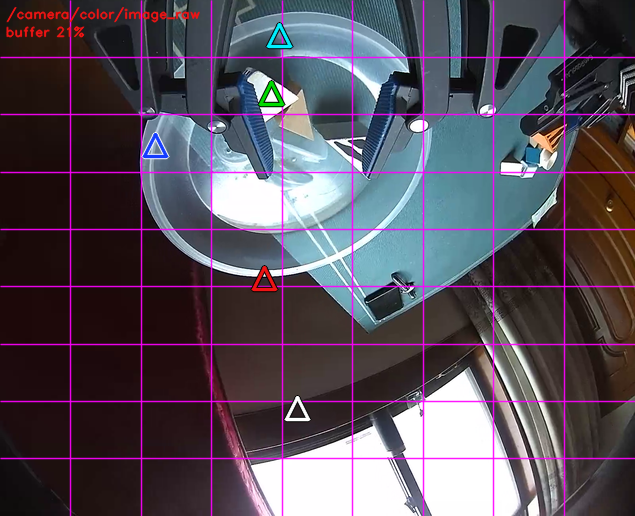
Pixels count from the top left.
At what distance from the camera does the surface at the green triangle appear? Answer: 11.6 cm
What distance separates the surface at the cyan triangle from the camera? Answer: 11.7 cm
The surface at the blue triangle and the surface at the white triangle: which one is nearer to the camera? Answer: The surface at the blue triangle
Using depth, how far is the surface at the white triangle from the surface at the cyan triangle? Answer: 74.7 cm
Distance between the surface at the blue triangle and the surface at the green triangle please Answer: 7.5 cm
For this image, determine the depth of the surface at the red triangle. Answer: 81.6 cm
